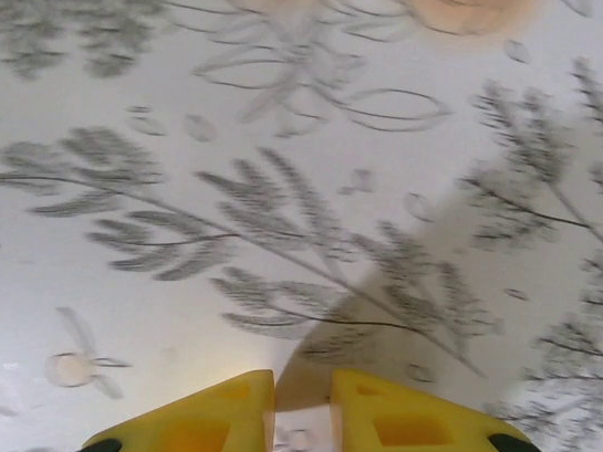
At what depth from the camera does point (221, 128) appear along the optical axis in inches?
3.39

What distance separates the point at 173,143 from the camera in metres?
0.086

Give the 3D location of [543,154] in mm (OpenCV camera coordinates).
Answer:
(51, -15, 91)

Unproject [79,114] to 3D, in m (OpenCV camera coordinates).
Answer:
(-0.044, -0.022, 0.084)

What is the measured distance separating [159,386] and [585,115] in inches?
4.22

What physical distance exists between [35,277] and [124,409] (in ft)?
0.111

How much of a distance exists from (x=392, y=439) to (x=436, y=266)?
3.7 centimetres

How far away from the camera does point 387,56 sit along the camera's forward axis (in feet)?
0.282

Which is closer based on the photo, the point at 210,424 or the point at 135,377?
the point at 210,424

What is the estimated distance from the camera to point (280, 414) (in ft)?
0.313

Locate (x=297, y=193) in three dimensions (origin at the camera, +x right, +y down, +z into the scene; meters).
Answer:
(-0.001, -0.007, 0.089)

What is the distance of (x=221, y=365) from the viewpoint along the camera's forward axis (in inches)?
3.66

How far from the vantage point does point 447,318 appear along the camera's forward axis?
95mm

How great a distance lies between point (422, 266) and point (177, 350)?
0.181 feet

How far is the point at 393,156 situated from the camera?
8.9 centimetres

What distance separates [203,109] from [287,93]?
17mm

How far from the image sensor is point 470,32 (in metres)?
0.086

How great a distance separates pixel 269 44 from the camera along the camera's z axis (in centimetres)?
8.4

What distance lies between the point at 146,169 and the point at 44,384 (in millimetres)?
51

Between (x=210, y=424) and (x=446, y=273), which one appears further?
(x=446, y=273)
